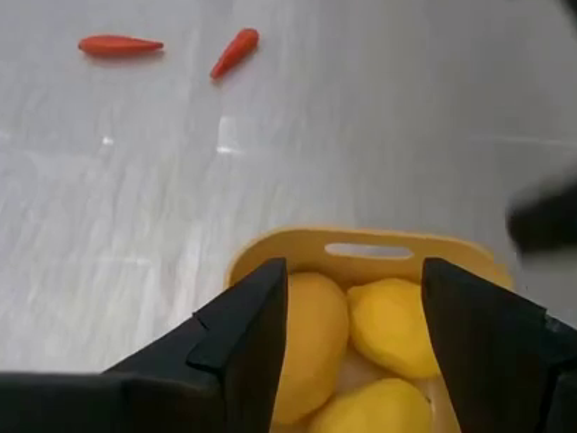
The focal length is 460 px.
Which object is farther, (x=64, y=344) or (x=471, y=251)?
(x=64, y=344)

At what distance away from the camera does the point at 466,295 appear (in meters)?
0.084

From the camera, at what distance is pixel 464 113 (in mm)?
359

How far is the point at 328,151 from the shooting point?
0.335 m

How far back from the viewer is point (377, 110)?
0.353 m

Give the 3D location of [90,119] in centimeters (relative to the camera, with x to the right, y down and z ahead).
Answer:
(-13.9, -6.9, 33.0)

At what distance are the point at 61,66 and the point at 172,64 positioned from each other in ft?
0.262

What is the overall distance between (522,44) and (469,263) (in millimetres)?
261

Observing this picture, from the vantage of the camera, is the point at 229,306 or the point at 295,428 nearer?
the point at 229,306

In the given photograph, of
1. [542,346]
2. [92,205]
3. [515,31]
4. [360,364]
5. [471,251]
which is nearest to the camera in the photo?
[542,346]

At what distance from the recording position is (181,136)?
33.0 cm

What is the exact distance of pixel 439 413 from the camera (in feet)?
0.878

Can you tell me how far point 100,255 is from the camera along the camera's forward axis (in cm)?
29.4

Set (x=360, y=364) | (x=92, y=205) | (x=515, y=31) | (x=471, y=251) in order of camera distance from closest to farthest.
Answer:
(x=471, y=251) < (x=360, y=364) < (x=92, y=205) < (x=515, y=31)

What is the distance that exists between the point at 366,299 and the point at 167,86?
216 mm

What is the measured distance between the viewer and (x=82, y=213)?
0.303 meters

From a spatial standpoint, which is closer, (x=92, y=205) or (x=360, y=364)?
(x=360, y=364)

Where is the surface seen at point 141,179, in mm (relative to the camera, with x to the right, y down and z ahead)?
(-99, -25, 315)

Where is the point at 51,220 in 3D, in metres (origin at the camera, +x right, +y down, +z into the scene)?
(-0.151, 0.003, 0.300)

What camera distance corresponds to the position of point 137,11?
36.9cm

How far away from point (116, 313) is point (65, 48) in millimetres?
208

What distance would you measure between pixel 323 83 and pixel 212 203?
132mm

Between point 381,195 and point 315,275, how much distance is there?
0.100 m
